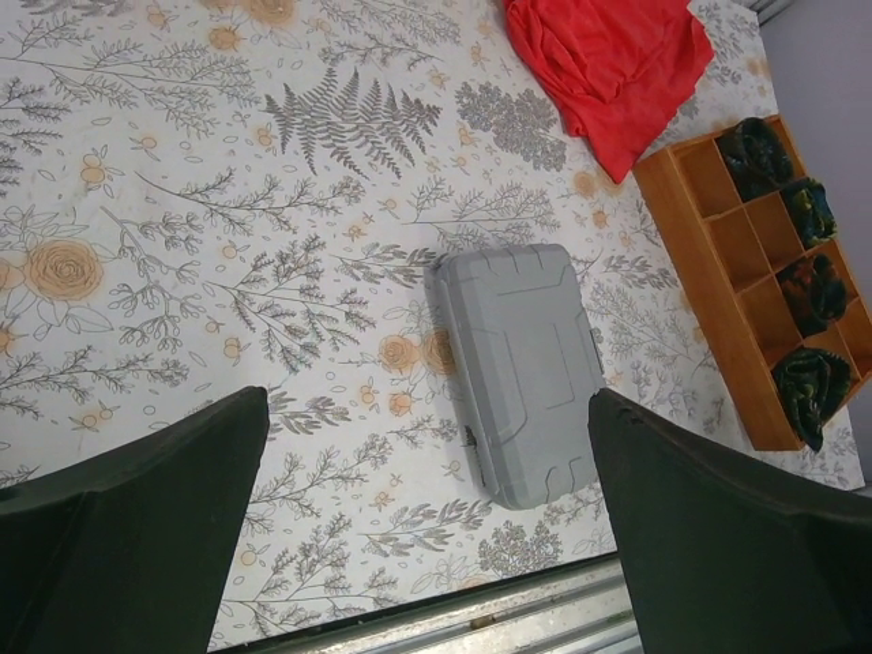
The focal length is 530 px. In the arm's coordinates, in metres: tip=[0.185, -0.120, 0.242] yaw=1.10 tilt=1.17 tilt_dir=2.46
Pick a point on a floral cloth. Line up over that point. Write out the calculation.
Floral cloth: at (240, 177)
Going straight down, the gripper lands at: (272, 437)
Offset right in the image ≈ -0.037 m
Offset up in the image ≈ 0.182 m
Image right, in the arm's axes = (cos(yaw), sin(yaw)) = (cos(1.10), sin(1.10)) = (0.454, 0.891)
Image up, in the arm's axes = (-sin(yaw), cos(yaw)) = (-0.891, 0.454)
Move = offset right * image right + offset up * image up = -0.037 * (0.454, 0.891) + 0.182 * (-0.891, 0.454) = (-0.179, 0.050) m
Goal = tip + move = (0.185, -0.120) + (-0.179, 0.050) = (0.006, -0.070) m
Distance to move = sqrt((-0.179)^2 + 0.050^2) = 0.186 m
Lined up before the move (within 0.02 m)? 0.186 >= 0.02, so no
